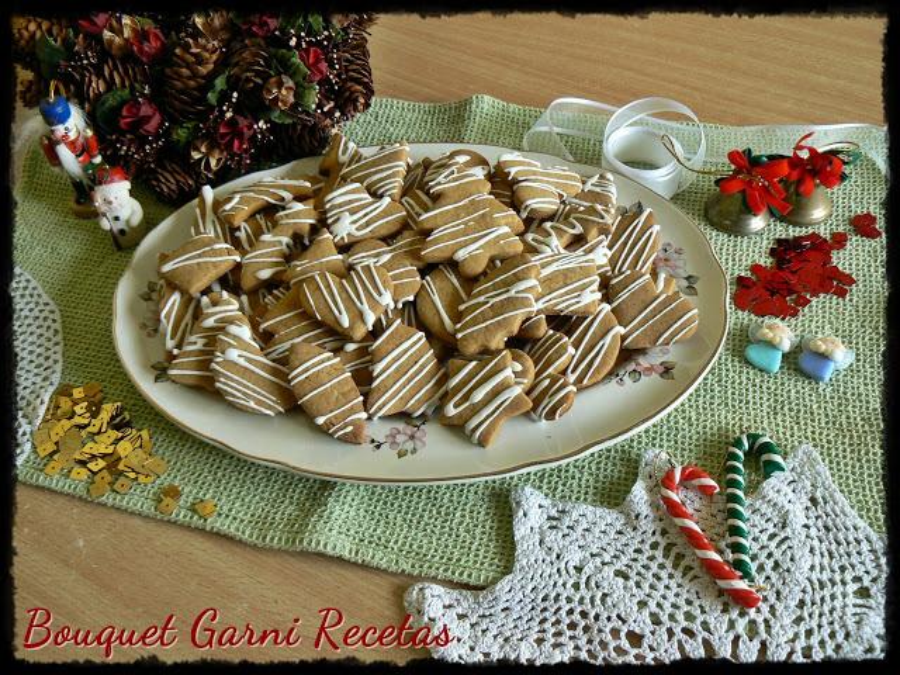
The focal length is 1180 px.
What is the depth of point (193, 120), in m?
0.684
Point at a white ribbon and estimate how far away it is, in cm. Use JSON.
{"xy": [648, 142], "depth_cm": 73.0}
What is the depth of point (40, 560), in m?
0.573
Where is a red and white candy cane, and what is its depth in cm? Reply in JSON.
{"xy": [698, 535], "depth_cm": 55.2}
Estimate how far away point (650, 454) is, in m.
0.588
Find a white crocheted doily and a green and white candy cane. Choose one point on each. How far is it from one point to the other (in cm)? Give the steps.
White crocheted doily: pixel (667, 581), depth ≈ 54.7 cm
Green and white candy cane: pixel (738, 497), depth ≈ 56.4 cm
Difference across the image ≈ 5.2 cm
Depth difference = 56.4 - 54.7 = 1.7 cm
Straight-line distance = √(difference across the image² + depth difference²) = √(5.2² + 1.7²) = 5.5 cm
